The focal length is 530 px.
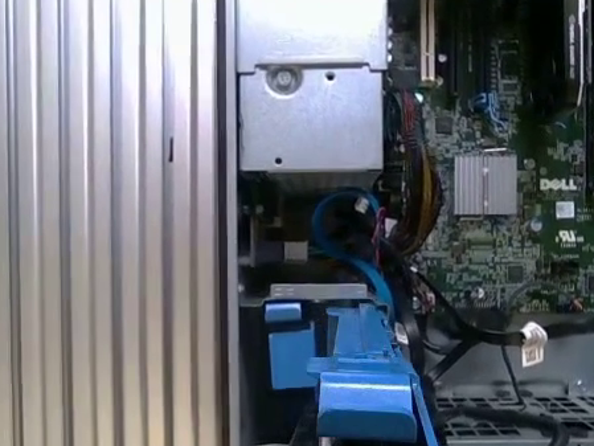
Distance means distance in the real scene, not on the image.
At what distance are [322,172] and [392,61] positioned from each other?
0.17 meters

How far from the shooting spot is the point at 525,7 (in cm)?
36.8

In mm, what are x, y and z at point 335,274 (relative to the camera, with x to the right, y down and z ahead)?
(21, 28, 286)

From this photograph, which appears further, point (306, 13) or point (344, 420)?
point (306, 13)

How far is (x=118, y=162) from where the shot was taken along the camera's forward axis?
404 millimetres

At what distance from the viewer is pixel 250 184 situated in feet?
0.83

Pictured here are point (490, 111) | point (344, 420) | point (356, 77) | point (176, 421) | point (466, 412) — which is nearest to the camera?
point (344, 420)

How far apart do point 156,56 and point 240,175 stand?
0.21 meters

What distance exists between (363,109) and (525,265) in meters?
0.20

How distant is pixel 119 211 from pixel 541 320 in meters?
0.33

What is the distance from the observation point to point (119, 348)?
39.8 cm

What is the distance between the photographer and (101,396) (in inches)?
15.56

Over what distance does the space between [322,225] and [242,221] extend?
0.211ft

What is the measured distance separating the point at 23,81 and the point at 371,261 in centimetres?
30.4

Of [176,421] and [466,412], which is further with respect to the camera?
[176,421]

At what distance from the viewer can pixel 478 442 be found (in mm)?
283

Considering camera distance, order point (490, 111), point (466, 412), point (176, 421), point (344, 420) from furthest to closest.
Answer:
1. point (176, 421)
2. point (490, 111)
3. point (466, 412)
4. point (344, 420)

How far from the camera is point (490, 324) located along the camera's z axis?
360 millimetres

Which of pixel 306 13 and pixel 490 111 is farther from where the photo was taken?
pixel 490 111

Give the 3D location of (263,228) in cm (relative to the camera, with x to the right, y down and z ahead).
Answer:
(-1.7, 0.3, 26.6)

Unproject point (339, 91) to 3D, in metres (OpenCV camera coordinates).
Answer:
(0.018, -0.056, 0.231)

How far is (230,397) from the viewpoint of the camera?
22.4cm

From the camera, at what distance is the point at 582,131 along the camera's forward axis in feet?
1.20
